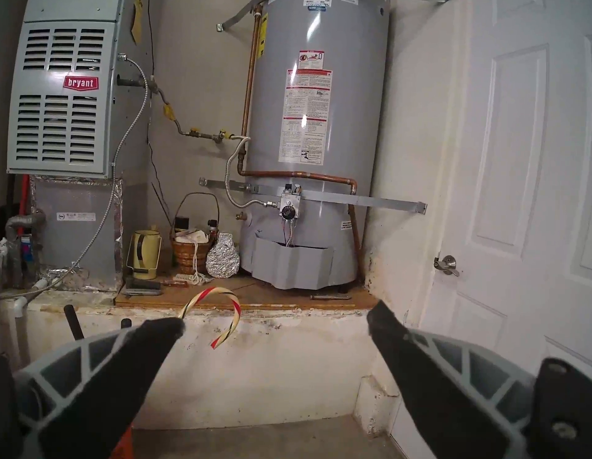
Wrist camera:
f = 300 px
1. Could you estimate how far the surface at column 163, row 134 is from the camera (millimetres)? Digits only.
1575
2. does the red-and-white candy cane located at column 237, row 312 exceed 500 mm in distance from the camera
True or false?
True.
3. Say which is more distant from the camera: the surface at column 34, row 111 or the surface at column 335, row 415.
surface at column 335, row 415
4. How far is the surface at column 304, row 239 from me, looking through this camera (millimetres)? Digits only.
1240
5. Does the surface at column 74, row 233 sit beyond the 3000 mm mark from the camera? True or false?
False.
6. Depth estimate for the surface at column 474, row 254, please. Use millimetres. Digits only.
990
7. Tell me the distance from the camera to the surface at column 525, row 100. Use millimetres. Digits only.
821
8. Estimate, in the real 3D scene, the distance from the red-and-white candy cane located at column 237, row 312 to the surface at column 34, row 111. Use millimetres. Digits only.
956
